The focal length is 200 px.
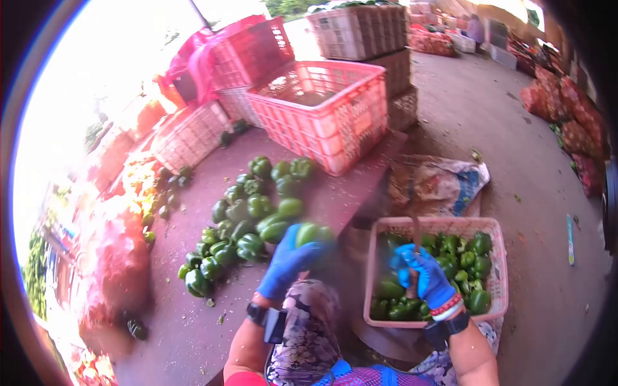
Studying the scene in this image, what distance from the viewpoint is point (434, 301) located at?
11.79 inches

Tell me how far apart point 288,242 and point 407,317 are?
18.12 inches

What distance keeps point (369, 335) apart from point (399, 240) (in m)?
0.403

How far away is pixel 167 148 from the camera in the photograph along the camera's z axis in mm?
841

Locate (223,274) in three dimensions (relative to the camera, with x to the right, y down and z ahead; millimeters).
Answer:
(-314, 234, 596)

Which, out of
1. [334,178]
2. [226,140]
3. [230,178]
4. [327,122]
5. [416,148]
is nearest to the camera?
[327,122]

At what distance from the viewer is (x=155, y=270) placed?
0.708 meters

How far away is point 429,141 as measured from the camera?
45.64 inches

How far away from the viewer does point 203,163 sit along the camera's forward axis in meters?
1.021

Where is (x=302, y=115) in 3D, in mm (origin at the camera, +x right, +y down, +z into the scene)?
(-38, -263, 535)

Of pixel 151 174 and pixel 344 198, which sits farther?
pixel 151 174

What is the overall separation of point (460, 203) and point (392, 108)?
2.298ft

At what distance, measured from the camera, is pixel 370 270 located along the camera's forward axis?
1.906 feet

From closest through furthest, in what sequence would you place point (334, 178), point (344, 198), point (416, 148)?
point (344, 198), point (334, 178), point (416, 148)

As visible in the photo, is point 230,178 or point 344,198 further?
point 230,178

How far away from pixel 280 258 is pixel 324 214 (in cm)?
29.1

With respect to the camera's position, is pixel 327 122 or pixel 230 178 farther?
pixel 230 178

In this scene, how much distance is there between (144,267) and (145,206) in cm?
47.0

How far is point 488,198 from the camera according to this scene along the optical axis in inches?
32.30

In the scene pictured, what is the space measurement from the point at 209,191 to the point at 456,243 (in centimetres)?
112.5

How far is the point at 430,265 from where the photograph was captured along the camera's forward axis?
30.4 cm

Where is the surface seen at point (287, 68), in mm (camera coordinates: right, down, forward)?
(-140, -681, 803)

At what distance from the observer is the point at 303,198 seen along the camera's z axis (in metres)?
0.692
